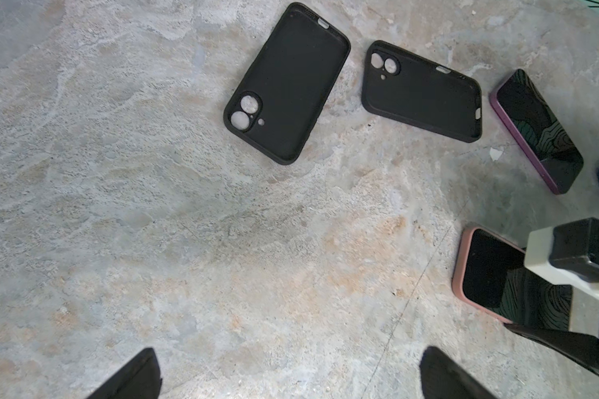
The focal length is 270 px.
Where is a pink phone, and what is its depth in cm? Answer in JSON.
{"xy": [492, 282], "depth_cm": 27.1}
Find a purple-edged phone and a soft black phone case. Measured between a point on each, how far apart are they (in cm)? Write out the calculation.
Purple-edged phone: at (522, 109), depth ~ 33.0 cm
Soft black phone case: at (289, 79), depth ~ 25.9 cm
Offset across the image ~ 28.5 cm
Depth offset = 33.0 - 25.9 = 7.1 cm
Straight-line distance = sqrt(offset across the image**2 + depth offset**2) = sqrt(28.5**2 + 7.1**2) = 29.4 cm
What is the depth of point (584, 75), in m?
0.392
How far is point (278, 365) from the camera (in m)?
0.216
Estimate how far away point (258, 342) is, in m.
0.215
